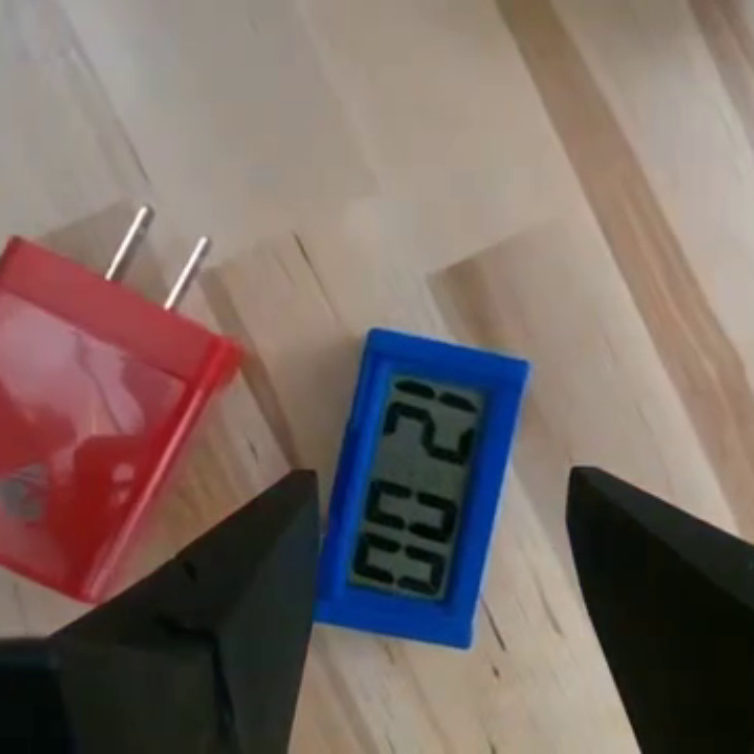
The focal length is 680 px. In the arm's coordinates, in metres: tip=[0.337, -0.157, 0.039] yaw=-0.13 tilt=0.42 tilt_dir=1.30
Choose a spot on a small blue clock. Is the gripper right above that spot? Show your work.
Small blue clock: pixel (422, 486)
Going straight down, the gripper lands at: (438, 478)
Gap right in the picture ≈ -0.003 m
Gap up in the picture ≈ -0.002 m
Picture right, in the arm's axes = (cos(yaw), sin(yaw)) = (cos(-0.13), sin(-0.13)) = (0.992, -0.130)
Picture up, in the arm's axes = (-sin(yaw), cos(yaw)) = (0.130, 0.992)
Move = gap right × picture right + gap up × picture up = -0.003 × (0.992, -0.130) + (-0.002) × (0.130, 0.992) = (-0.003, -0.002) m
Goal = tip + move = (0.337, -0.157) + (-0.003, -0.002) = (0.334, -0.159) m
Length of the move = √((-0.003)² + (-0.002)²) = 0.004 m
Lined up (within 0.02 m)? 0.004 < 0.02, so yes
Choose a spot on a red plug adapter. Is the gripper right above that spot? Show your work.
Red plug adapter: pixel (55, 428)
Going straight down, the gripper lands at: (438, 478)
Gap right in the picture ≈ -0.068 m
Gap up in the picture ≈ 0.009 m
Picture right, in the arm's axes = (cos(yaw), sin(yaw)) = (cos(-0.13), sin(-0.13)) = (0.992, -0.130)
Picture up, in the arm's axes = (-sin(yaw), cos(yaw)) = (0.130, 0.992)
Move = gap right × picture right + gap up × picture up = -0.068 × (0.992, -0.130) + 0.009 × (0.130, 0.992) = (-0.066, 0.018) m
Goal = tip + move = (0.337, -0.157) + (-0.066, 0.018) = (0.271, -0.139) m
Length of the move = √((-0.066)² + 0.018²) = 0.068 m
Lined up (within 0.02 m)? 0.068 ≥ 0.02, so no
